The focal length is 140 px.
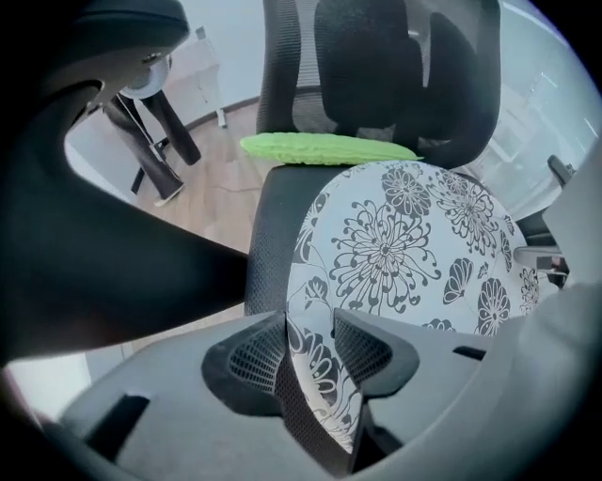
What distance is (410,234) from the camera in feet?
0.434

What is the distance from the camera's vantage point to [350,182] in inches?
6.22

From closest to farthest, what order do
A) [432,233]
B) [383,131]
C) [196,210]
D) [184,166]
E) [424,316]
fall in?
1. [424,316]
2. [432,233]
3. [383,131]
4. [196,210]
5. [184,166]

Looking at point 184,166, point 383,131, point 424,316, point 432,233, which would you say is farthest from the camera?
point 184,166

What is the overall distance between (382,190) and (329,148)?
0.311 ft

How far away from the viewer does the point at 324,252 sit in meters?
0.132

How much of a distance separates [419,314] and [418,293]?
0.019 metres

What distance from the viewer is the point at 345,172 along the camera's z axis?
167 mm

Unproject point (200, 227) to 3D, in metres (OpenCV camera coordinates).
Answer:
(-0.566, -0.064, 0.681)

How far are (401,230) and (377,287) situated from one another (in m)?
0.068

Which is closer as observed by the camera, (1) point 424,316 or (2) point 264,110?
(1) point 424,316

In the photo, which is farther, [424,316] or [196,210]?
[196,210]

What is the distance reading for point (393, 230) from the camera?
5.25 inches

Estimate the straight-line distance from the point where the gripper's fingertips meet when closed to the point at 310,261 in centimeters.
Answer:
3.8

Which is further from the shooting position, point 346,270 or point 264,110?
point 264,110

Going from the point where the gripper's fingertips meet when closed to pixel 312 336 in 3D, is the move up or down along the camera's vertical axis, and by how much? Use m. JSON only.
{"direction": "down", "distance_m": 0.026}

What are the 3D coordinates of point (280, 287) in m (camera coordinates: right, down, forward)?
(-0.019, 0.041, 0.115)

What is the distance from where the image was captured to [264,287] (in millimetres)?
115

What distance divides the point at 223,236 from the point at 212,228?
0.313ft

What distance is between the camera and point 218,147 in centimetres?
96.0

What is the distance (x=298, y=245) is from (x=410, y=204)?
147 mm

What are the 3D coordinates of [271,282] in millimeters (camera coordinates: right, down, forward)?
(-28, 37, 117)

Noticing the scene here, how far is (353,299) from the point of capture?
0.107m

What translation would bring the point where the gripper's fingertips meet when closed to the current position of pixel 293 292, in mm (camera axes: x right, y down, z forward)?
(-18, -7, 10)

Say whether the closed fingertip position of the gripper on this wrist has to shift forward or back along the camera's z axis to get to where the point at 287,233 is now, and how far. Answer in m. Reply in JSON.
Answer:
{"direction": "forward", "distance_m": 0.029}

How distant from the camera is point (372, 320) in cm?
8.2

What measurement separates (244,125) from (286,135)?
143.7cm
